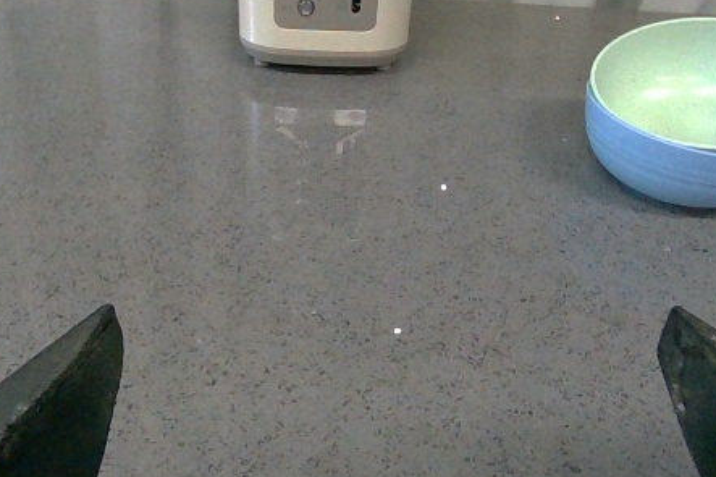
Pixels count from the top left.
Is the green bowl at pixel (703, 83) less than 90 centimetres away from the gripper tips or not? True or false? true
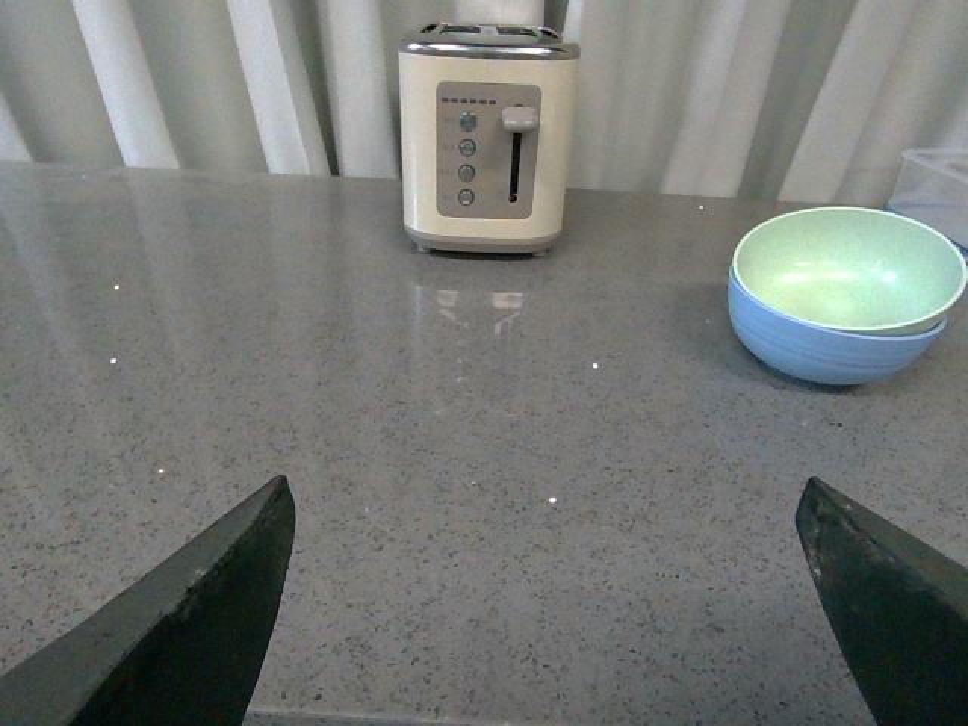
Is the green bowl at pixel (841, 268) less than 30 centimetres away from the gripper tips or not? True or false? false
